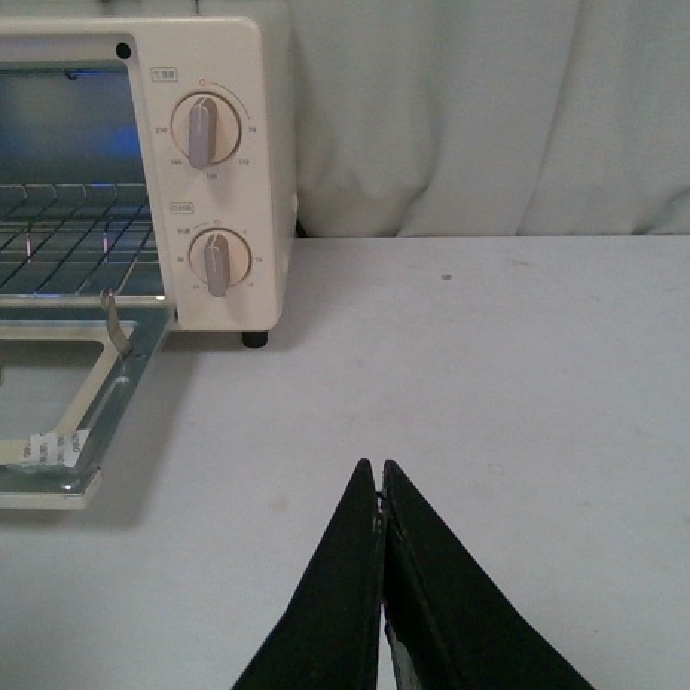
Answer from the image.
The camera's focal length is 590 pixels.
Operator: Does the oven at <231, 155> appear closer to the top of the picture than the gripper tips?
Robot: Yes.
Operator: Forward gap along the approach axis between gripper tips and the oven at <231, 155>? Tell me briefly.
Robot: 24.9 cm ahead.
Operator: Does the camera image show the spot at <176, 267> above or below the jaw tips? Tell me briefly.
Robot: In the camera image, the spot at <176, 267> is above the jaw tips.
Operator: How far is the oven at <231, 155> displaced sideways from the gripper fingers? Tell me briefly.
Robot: It comes to 5.3 cm left.
